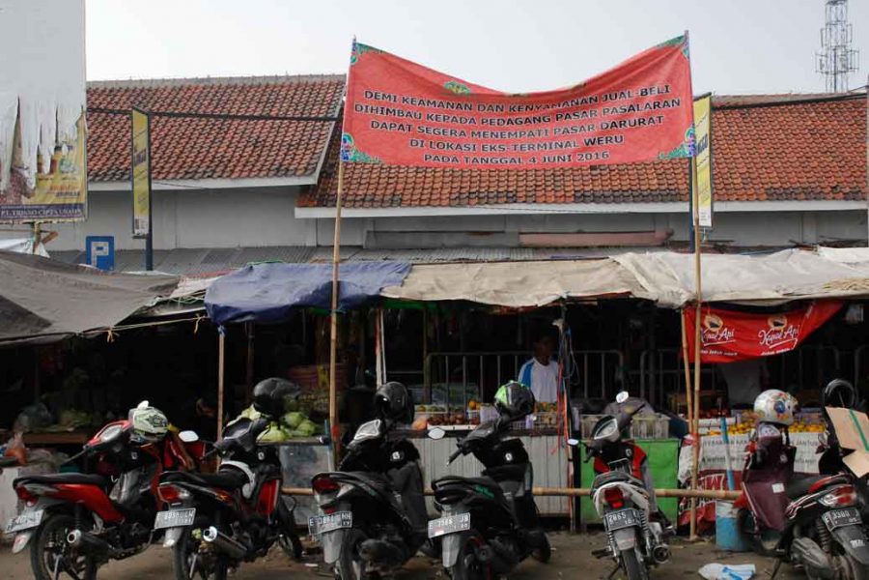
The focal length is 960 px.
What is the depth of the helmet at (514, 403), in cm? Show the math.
Edges: (493, 402), (535, 402)
True span ≈ 29.9 cm
Span in the image = 535 − 493 = 42 px
Depth = focal length × true span ÷ span in the image = 960 × 29.9 ÷ 42 = 683.4 cm
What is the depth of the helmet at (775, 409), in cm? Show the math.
Edges: (753, 404), (797, 404)
True span ≈ 30.3 cm
Span in the image = 797 − 753 = 44 px
Depth = focal length × true span ÷ span in the image = 960 × 30.3 ÷ 44 = 661.1 cm
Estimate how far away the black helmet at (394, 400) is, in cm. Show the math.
Edges: (394, 381), (394, 423)
True span ≈ 30.1 cm
Span in the image = 423 − 381 = 42 px
Depth = focal length × true span ÷ span in the image = 960 × 30.1 ÷ 42 = 688.0 cm
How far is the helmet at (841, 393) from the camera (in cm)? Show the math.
Edges: (821, 395), (856, 395)
True span ≈ 24.8 cm
Span in the image = 856 − 821 = 35 px
Depth = focal length × true span ÷ span in the image = 960 × 24.8 ÷ 35 = 680.2 cm
